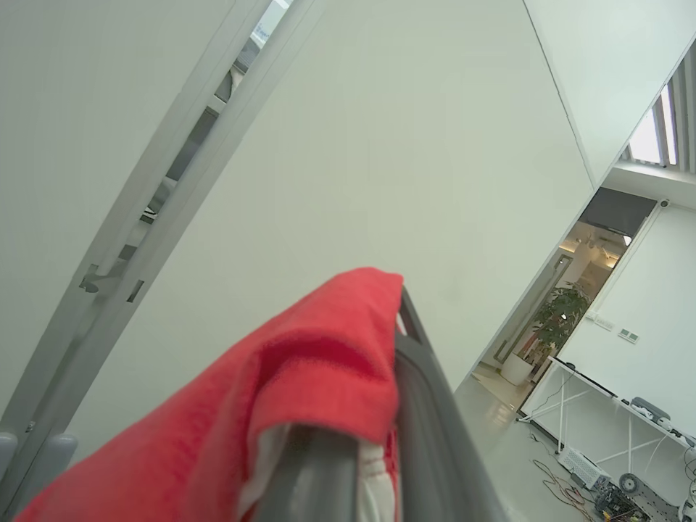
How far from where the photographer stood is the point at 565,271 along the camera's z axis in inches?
164.81

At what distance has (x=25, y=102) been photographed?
360mm

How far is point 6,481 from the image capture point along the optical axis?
48.5 centimetres

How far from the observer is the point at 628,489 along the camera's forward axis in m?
2.083

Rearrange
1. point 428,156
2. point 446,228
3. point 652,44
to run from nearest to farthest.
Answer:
point 428,156 < point 446,228 < point 652,44

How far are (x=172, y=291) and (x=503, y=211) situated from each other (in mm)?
751

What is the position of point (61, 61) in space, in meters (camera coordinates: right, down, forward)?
(-0.291, -0.203, 0.360)

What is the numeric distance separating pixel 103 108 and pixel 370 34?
0.361 metres

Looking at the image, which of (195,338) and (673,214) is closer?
(195,338)

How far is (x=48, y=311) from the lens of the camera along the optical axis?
44.9cm

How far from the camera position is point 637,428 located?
2.575m

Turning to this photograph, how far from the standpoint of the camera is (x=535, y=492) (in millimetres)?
2035

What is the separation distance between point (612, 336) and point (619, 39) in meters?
2.921

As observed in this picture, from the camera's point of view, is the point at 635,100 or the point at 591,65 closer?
the point at 591,65

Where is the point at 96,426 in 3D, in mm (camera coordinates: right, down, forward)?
(-379, 251, 543)

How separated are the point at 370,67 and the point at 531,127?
0.469 m

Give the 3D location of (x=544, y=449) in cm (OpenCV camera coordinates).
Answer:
(160.1, 154.2, 278.8)

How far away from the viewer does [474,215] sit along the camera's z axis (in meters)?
0.818

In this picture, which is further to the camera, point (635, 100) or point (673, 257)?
point (673, 257)

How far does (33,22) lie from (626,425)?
373.4cm

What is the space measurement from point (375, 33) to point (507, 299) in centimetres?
84.8

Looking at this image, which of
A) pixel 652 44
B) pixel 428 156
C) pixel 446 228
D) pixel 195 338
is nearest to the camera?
pixel 195 338

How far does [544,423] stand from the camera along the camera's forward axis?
306.4cm
